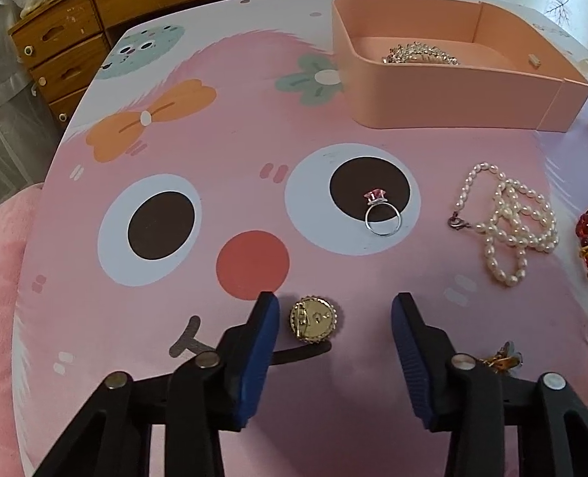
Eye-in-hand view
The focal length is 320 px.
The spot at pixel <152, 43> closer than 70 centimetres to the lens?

Yes.

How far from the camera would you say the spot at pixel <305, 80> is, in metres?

0.205 metres.

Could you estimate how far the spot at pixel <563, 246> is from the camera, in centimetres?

12.6 centimetres.

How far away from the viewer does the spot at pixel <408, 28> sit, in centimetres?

22.1 centimetres.

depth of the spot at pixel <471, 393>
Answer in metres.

0.060 metres.

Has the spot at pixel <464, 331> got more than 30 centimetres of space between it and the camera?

No.

